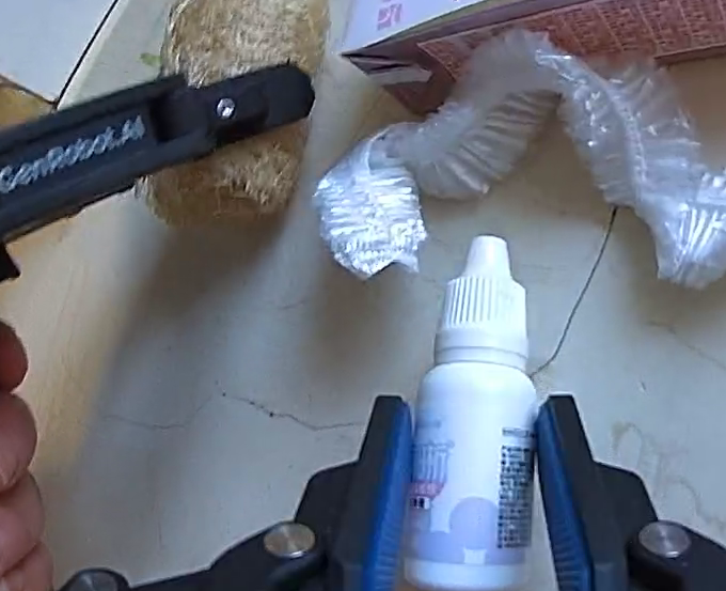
Prompt: Checking: how far is the point at (671,195) from my camera right now? No need to be exact. Write numbers in words.
Response: Thirteen centimetres.

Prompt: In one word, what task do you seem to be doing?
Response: Grasping

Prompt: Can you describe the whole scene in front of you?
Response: A small white bottle with a tapered cap stands between the blue-padded jaws of a black gripper, above a pale, cracked surface. Behind it are a crinkled clear plastic cover, part of a printed box and a rough tan object. A black arm-like part with white lettering reaches in from the left, and some fingertips show at the left edge.

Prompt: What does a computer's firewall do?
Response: It monitors network traffic and blocks connections that its rules don't allow.

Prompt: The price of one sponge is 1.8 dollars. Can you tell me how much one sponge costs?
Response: 1.8 dollars

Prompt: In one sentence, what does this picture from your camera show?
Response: It shows a gripper with blue-padded jaws around a small white bottle, with crinkled plastic, a box and a tan fibrous object nearby on a pale surface.

